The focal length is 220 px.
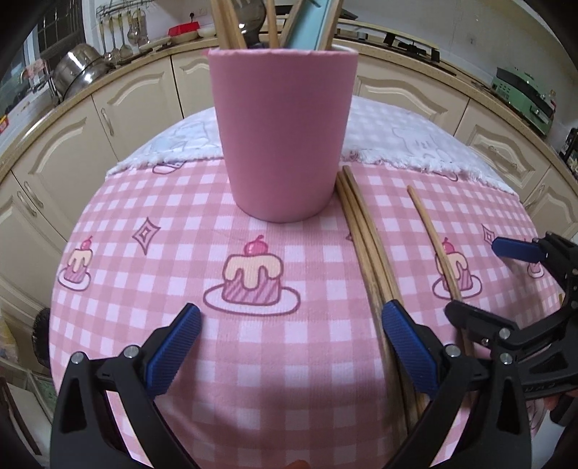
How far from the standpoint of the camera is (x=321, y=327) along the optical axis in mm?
113

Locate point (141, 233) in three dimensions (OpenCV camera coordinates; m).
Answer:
(-0.114, -0.006, 0.142)

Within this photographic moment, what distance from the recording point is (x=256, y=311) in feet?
0.384

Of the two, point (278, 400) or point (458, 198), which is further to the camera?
point (458, 198)

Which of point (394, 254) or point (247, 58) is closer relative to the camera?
point (247, 58)

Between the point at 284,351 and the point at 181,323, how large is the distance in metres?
0.053

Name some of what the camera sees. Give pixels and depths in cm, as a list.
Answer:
- checked cloth [180,235]: 14.3 cm

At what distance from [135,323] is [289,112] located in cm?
14.5

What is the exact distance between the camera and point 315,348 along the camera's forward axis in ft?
0.349

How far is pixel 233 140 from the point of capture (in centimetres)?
10.7

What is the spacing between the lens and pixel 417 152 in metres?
0.213

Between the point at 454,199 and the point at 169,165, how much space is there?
286 mm

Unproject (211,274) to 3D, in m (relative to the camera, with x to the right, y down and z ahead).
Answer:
(-0.049, 0.020, 0.128)

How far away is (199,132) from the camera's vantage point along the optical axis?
0.722 ft

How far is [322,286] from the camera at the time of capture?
12.7 cm

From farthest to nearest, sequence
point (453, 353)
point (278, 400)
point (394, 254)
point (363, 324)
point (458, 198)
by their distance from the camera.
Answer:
point (458, 198), point (394, 254), point (363, 324), point (278, 400), point (453, 353)

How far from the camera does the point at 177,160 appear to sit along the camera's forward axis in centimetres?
19.0

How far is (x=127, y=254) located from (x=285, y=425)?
0.497 ft
